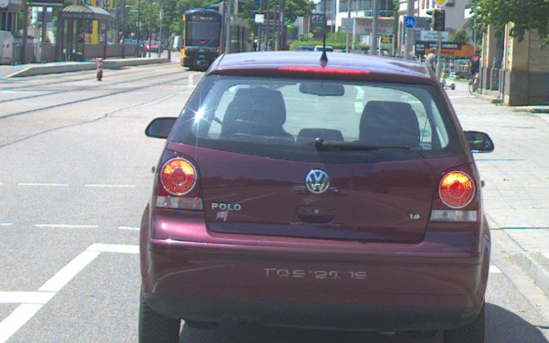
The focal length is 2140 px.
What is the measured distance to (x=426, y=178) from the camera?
31.3 feet

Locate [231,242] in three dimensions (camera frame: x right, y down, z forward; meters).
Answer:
(-0.19, 0.31, 9.56)

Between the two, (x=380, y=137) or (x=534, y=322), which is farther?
(x=534, y=322)

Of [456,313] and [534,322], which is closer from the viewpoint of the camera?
[456,313]

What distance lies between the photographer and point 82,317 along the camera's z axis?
11485 mm

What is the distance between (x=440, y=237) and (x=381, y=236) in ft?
0.86

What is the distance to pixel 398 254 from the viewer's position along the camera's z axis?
9.48 metres

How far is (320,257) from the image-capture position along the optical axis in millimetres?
9436

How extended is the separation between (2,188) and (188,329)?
36.1ft

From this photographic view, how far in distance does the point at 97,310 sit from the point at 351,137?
99.4 inches

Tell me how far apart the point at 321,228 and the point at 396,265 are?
38 centimetres

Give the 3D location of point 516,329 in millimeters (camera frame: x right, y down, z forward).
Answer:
(1338, 868, 11837)

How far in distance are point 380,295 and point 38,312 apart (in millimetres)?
2803

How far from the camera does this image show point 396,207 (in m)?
9.46

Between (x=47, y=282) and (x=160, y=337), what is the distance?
328 cm

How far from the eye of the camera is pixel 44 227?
16.6 meters

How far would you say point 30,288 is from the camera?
12562 mm

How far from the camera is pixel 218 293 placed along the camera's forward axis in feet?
31.1

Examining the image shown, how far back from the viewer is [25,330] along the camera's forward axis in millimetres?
10853

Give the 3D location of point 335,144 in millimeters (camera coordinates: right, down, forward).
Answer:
(280, -125, 9913)
